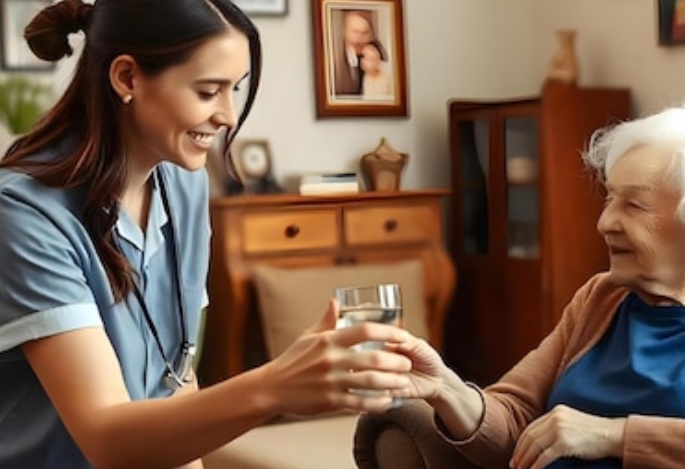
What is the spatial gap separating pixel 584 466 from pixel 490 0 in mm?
3606

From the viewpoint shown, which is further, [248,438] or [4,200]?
[248,438]

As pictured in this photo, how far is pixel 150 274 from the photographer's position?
1.94 m

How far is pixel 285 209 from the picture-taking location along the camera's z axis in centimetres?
467

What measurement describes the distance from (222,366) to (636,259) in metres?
2.64

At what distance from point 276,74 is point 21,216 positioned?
337cm

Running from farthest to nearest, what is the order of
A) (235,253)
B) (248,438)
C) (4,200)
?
(235,253), (248,438), (4,200)

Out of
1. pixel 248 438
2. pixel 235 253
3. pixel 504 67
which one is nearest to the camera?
pixel 248 438

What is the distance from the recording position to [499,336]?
4.98 meters

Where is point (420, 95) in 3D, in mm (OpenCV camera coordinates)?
(288, -517, 5294)

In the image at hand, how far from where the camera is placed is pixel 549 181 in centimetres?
467

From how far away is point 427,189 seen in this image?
5.21m

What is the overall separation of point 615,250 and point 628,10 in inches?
114

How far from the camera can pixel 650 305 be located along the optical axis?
7.11 feet

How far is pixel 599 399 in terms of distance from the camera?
6.85 feet

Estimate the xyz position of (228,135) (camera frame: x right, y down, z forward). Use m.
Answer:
(-0.17, -0.15, 2.11)

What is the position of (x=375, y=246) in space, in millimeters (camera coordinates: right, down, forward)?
(112, 41, 4813)

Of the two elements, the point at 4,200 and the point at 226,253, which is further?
the point at 226,253

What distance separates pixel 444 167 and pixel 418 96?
0.28 meters

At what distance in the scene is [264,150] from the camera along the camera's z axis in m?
4.98

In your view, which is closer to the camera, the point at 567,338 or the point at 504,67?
the point at 567,338

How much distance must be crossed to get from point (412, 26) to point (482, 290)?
1.02 metres

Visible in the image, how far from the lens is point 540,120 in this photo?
15.5 ft
